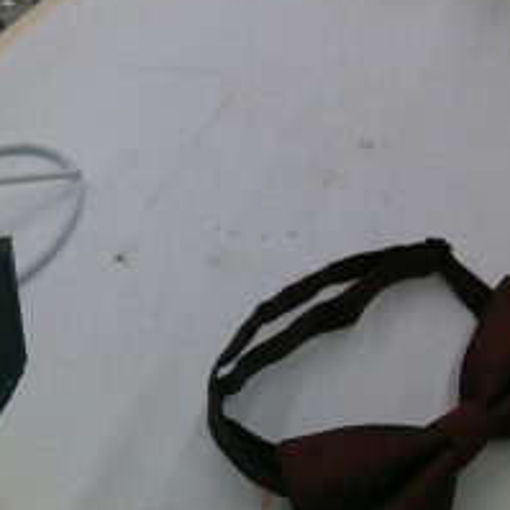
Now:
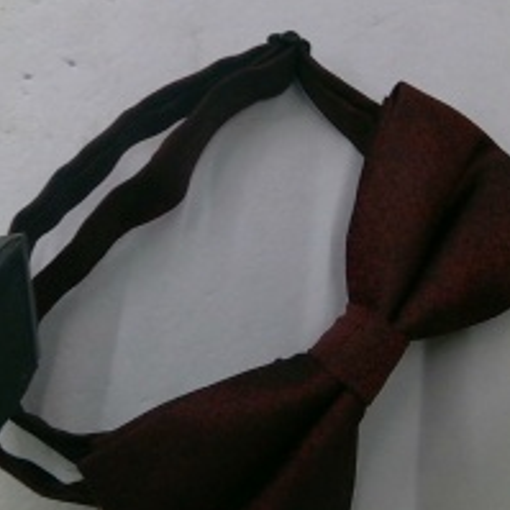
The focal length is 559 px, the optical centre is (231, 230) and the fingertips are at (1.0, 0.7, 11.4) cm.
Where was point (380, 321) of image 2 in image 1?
[479, 408]
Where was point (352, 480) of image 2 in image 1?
[450, 508]
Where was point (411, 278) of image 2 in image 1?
[503, 388]
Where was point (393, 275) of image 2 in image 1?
[491, 383]
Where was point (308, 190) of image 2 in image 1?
[439, 337]
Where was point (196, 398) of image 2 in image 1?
[348, 430]
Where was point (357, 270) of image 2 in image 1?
[466, 380]
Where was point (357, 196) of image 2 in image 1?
[471, 341]
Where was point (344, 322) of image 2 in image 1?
[454, 410]
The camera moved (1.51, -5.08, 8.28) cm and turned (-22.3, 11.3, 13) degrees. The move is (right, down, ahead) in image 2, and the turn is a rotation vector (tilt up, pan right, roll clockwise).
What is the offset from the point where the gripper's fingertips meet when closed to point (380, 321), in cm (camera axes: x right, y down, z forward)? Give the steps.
Match in image 1: (479, 408)
Lens distortion: small
Corrected for the turn = (479, 408) rotated by (22.3, -11.3, -13) degrees = (358, 139)
Shift in y = 139 - 321 = -182 px
Pixels from centre = 139 - 230 = -91 px
Depth = (focal length · move down - pixels from centre · move ahead) / shift = (559 · (-5.08) - (-91) · 8.28) / (-182) = (-2839.72 - (-753.48)) / (-182) = -2086.24 / (-182) = 11.5 cm
Right of the camera = (x - centre x) · depth / focal length = (380 - 231) · 11.5 / 559 = 3.1 cm
Down from the camera = (y - centre y) · depth / focal length = (321 - 230) · 11.5 / 559 = 1.9 cm
From the fingertips = (right, down, depth) - fingertips = (3.1, 1.9, 11.5) - (1.0, 0.7, 11.4) = (2.1, 1.2, 0.1) cm
Between the fingers? maybe
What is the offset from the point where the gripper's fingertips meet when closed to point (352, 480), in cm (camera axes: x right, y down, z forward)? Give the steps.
Match in image 1: (450, 508)
Lens distortion: small
Corrected for the turn = (450, 508) rotated by (22.3, -11.3, -13) degrees = (342, 228)
Shift in y = 228 - 480 = -252 px
Pixels from centre = 228 - 230 = -2 px
Depth = (focal length · move down - pixels from centre · move ahead) / shift = (559 · (-5.08) - (-2) · 8.28) / (-252) = (-2839.72 - (-16.56)) / (-252) = -2823.16 / (-252) = 11.2 cm
Right of the camera = (x - centre x) · depth / focal length = (352 - 231) · 11.2 / 559 = 2.4 cm
Down from the camera = (y - centre y) · depth / focal length = (480 - 230) · 11.2 / 559 = 5.0 cm
From the fingertips = (right, down, depth) - fingertips = (2.4, 5.0, 11.2) - (1.0, 0.7, 11.4) = (1.4, 4.3, -0.2) cm
Between the fingers? no
